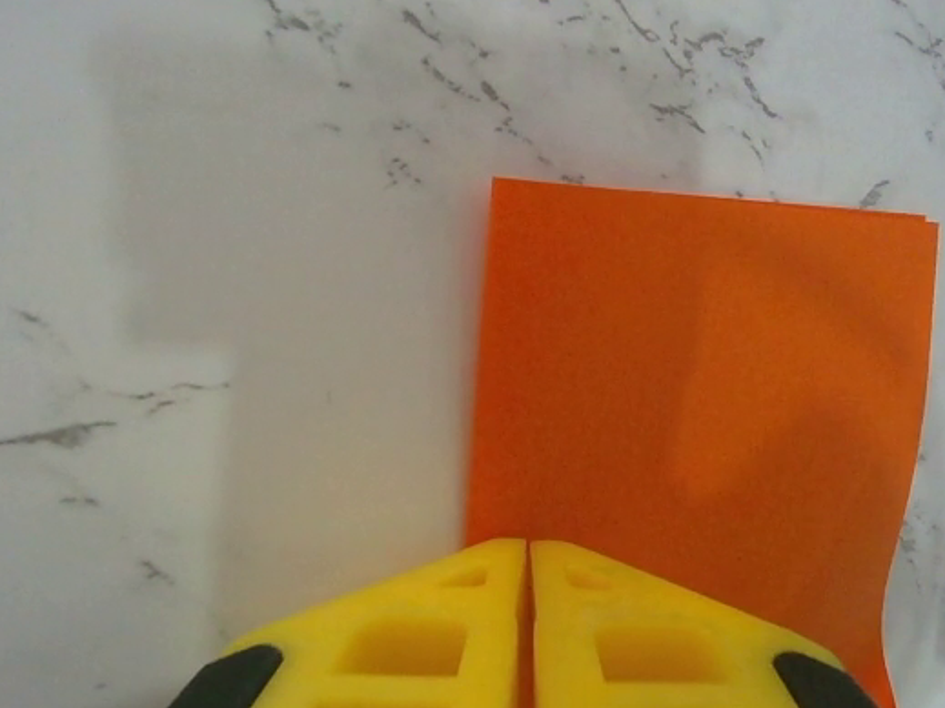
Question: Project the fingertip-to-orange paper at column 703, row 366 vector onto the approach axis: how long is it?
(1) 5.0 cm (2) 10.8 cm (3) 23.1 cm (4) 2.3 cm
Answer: (4)

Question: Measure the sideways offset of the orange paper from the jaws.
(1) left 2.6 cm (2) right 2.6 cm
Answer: (2)

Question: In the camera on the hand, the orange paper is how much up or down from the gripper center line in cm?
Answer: up 1.9 cm

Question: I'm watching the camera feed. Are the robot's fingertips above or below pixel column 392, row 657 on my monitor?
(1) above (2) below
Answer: (1)

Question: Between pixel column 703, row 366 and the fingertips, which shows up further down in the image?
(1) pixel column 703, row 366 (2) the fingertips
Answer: (2)

